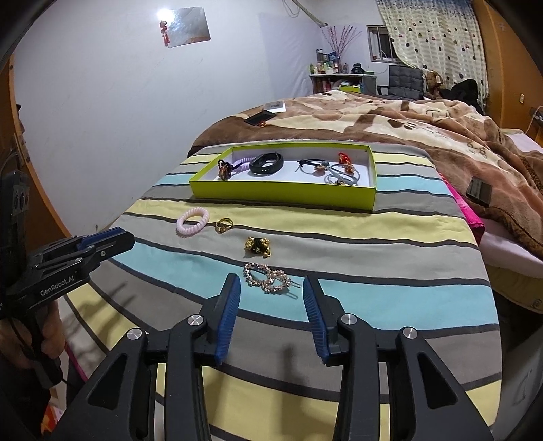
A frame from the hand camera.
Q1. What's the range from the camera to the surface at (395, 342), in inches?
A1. approximately 2.5 inches

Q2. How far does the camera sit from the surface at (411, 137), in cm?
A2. approximately 57.3 centimetres

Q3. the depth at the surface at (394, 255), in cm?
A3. approximately 17.9 centimetres

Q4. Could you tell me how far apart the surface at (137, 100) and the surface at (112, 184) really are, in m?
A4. approximately 0.635 metres

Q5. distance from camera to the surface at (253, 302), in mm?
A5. approximately 172 millimetres

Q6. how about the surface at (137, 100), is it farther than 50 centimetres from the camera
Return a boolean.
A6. true

